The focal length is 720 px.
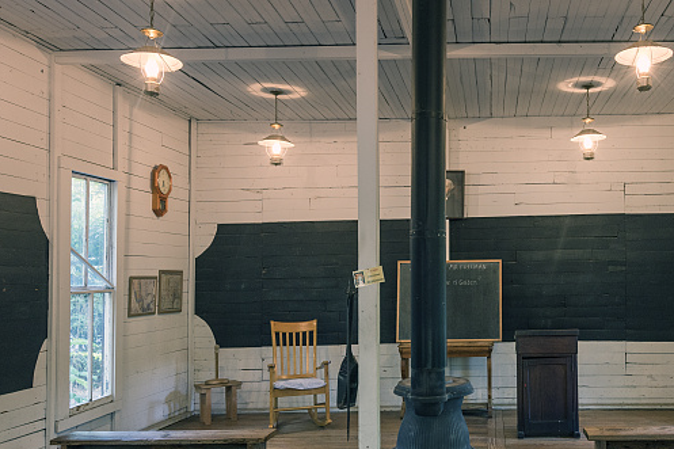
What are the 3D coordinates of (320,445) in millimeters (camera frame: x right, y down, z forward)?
(-122, 2121, 7007)

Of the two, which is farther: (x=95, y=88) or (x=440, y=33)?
(x=95, y=88)

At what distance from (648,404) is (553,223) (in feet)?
8.11

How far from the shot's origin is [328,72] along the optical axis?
7.07 m

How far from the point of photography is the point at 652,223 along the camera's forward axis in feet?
26.7

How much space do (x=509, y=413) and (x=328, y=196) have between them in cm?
342

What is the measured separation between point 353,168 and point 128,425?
377 centimetres

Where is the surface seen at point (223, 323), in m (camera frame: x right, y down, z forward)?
(-1.32, 1.22, 9.21)

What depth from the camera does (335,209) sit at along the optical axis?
9033 millimetres

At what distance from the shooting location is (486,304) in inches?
322

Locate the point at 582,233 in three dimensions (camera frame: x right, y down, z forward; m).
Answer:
(2.99, 0.11, 8.34)

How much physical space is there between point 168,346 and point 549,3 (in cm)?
580

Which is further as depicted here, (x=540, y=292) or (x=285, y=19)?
(x=540, y=292)

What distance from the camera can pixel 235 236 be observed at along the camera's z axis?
9269 millimetres

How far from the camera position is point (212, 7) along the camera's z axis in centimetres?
561

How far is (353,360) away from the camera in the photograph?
12.2 feet

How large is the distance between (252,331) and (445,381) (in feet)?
18.9

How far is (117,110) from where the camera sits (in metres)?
7.73

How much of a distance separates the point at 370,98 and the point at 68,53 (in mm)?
4183

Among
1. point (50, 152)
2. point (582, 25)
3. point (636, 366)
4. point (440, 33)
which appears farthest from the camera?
point (636, 366)

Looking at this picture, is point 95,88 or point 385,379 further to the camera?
point 385,379

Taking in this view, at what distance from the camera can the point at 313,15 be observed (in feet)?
18.7

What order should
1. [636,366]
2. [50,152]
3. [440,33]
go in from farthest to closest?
[636,366], [50,152], [440,33]
